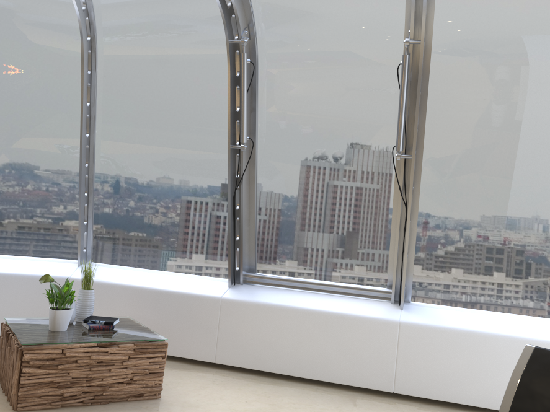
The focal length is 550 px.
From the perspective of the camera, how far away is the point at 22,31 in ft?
16.5

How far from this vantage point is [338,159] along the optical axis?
4.81 m

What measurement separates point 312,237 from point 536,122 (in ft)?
6.82

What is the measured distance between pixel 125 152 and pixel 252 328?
6.96 feet

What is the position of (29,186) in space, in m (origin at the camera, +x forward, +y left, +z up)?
(5.45, 2.43, 0.20)

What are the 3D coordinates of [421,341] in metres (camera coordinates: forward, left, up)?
(4.37, -1.17, -1.08)

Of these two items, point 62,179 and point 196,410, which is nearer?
point 196,410

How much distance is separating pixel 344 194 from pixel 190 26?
2.00 meters

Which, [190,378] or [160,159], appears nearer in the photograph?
[190,378]

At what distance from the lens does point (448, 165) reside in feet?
15.0

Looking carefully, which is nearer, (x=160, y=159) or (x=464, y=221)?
(x=464, y=221)

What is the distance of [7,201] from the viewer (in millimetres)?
5432

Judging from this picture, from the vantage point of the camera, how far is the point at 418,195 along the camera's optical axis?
4.65 meters

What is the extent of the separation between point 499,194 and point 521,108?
700 mm

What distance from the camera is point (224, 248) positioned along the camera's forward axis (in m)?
5.31

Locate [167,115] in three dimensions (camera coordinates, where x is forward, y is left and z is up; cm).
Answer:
(517, 101, 85)

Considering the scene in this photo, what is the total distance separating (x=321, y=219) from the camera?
4.98 metres

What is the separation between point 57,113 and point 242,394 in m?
3.19

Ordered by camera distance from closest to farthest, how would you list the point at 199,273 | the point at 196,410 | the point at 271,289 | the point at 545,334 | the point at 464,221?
the point at 196,410, the point at 545,334, the point at 464,221, the point at 271,289, the point at 199,273

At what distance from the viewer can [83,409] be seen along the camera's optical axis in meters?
3.54

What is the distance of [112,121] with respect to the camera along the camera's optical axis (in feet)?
17.6

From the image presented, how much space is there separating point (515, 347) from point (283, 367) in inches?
72.9

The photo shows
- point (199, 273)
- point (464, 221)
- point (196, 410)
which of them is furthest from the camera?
point (199, 273)
